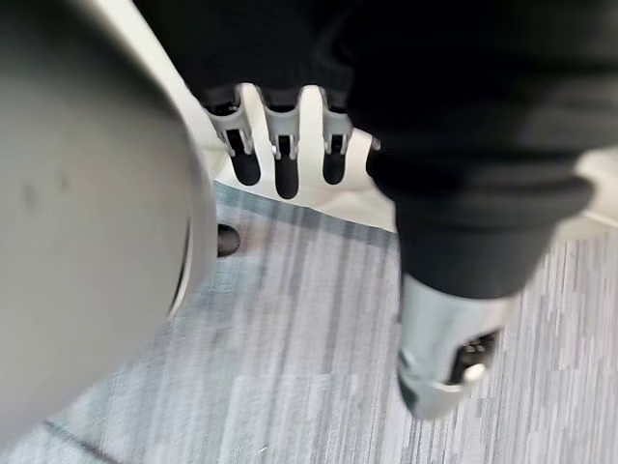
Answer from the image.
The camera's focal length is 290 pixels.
For the log: distance between point (x=313, y=32) and point (x=207, y=287)?
A: 248.9 centimeters
B: 57.2 centimeters
C: 119.3 centimeters
B
Which is farther out, point (x=337, y=242) or point (x=207, y=287)?
A: point (x=337, y=242)
B: point (x=207, y=287)
A
How much is the distance from point (x=337, y=242) to point (x=281, y=246)?
A: 32.5 centimeters
B: 15.5 centimeters
B
Which is nearest the camera out of point (x=281, y=246) and point (x=18, y=252)?
A: point (x=18, y=252)
B: point (x=281, y=246)
A
